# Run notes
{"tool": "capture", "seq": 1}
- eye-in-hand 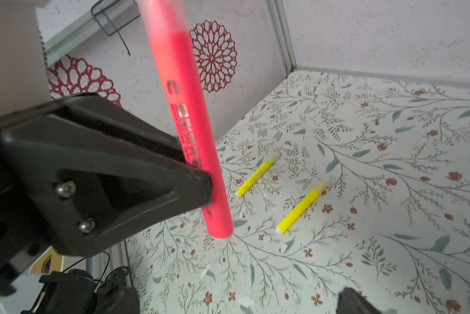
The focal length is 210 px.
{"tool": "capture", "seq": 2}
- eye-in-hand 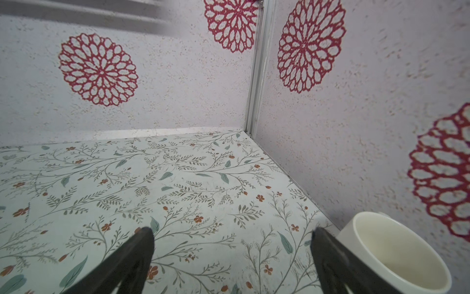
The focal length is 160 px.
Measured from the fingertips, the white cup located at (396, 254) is 21.9 centimeters away.
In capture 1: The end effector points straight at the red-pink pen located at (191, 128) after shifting 1.9 centimeters left and 6.6 centimeters up.
